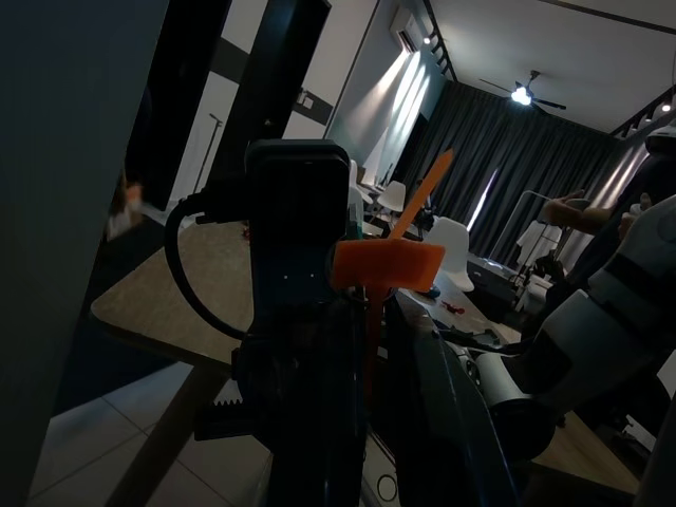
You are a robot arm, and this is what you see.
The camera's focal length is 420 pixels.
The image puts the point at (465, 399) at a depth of 0.070 m.
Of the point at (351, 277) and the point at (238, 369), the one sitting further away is the point at (238, 369).
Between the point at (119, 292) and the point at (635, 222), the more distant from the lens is the point at (119, 292).
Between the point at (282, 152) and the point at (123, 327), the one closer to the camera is the point at (282, 152).
